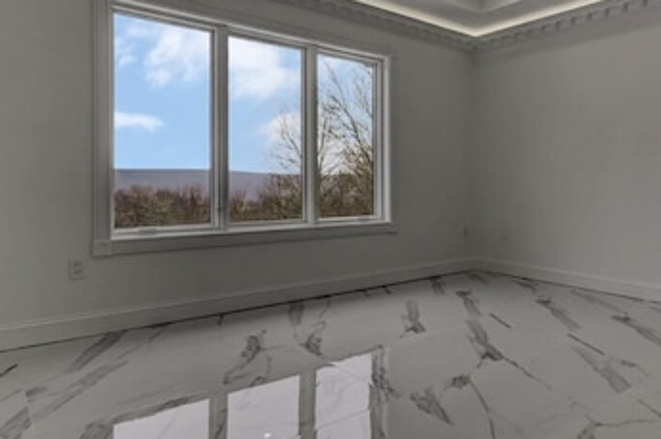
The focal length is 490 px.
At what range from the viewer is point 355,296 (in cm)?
440

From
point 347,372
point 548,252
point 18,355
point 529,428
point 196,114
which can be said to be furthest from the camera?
point 548,252

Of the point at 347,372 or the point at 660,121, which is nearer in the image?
the point at 347,372

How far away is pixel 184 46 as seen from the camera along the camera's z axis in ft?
12.6

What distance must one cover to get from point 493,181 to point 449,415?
3.49 m

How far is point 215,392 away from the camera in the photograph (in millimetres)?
2526

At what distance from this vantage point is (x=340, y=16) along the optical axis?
436cm

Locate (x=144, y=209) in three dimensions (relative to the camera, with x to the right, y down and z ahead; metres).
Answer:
(-1.28, -0.09, 3.77)

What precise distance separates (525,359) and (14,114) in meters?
3.31

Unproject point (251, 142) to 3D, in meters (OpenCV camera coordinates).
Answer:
(-0.61, -0.65, 4.19)

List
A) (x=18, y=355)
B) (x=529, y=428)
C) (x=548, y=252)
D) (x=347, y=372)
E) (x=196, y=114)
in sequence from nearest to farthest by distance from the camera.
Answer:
(x=529, y=428) < (x=347, y=372) < (x=18, y=355) < (x=196, y=114) < (x=548, y=252)

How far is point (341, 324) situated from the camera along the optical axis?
3547 millimetres

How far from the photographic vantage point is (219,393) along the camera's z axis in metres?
2.50

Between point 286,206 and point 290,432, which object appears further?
point 286,206

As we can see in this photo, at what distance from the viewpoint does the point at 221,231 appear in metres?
3.98

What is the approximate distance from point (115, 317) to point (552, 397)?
109 inches

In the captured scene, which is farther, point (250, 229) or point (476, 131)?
point (476, 131)

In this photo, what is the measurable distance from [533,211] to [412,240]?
1258 millimetres

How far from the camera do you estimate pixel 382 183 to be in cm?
483

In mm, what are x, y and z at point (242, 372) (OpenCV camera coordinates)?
(-433, 794, 2763)

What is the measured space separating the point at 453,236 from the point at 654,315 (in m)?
2.20

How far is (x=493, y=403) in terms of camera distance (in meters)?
2.21

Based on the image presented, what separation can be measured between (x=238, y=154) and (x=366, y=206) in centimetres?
138
